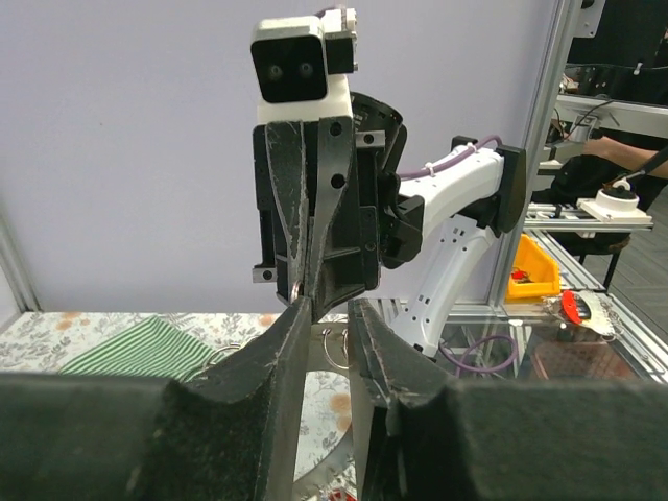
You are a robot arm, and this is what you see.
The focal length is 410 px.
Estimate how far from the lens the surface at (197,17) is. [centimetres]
65.1

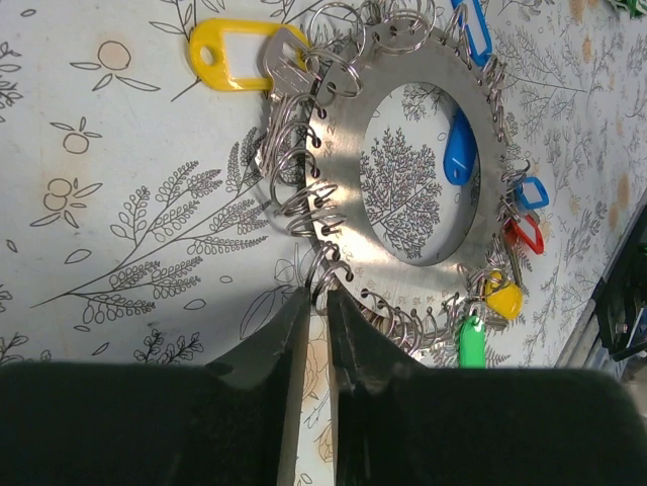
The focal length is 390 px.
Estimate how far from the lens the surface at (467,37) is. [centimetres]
21.4

